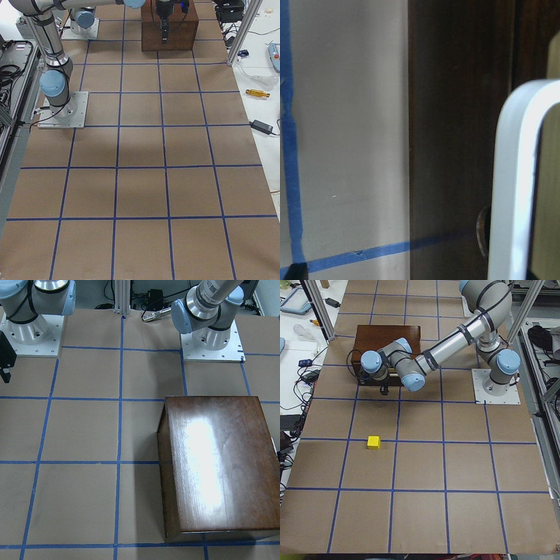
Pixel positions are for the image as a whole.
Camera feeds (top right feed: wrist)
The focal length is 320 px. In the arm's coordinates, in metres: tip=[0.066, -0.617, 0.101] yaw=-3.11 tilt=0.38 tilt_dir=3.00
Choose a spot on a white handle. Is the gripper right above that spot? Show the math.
White handle: at (513, 194)
Going straight down, the gripper lands at: (344, 203)
Gap right in the image ≈ 0.032 m
Gap up in the image ≈ 0.045 m
Image right, in the arm's axes = (cos(yaw), sin(yaw)) = (cos(-3.11), sin(-3.11)) = (-1.000, -0.032)
Image up, in the arm's axes = (-sin(yaw), cos(yaw)) = (0.032, -1.000)
Move = gap right * image right + gap up * image up = 0.032 * (-1.000, -0.032) + 0.045 * (0.032, -1.000) = (-0.031, -0.046) m
New position = tip + move = (0.066, -0.617) + (-0.031, -0.046) = (0.035, -0.663) m
Distance to move = sqrt((-0.031)^2 + (-0.046)^2) = 0.055 m
Lined up (within 0.02 m)? 0.055 >= 0.02, so no
